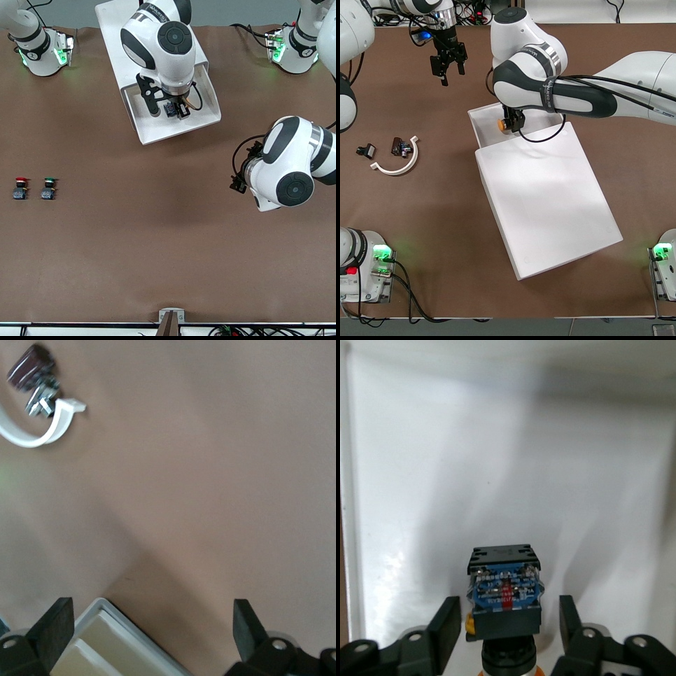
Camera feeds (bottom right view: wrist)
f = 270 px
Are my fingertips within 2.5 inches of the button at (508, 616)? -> yep
